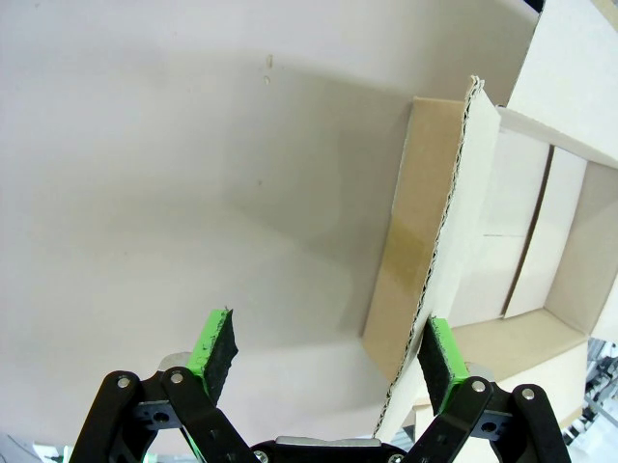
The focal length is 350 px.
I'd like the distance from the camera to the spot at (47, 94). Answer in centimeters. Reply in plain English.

The spot at (47, 94) sits 18.6 centimeters from the camera.

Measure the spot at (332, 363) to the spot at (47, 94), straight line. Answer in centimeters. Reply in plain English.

The direct distance between the spot at (332, 363) and the spot at (47, 94) works out to 36.4 centimeters.

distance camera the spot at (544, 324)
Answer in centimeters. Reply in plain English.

The spot at (544, 324) appears at a camera distance of 42.2 centimeters.

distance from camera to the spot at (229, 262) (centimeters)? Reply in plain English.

The spot at (229, 262) sits 28.1 centimeters from the camera.

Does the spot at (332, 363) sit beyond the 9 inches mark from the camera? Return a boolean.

true

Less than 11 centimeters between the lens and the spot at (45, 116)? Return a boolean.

false

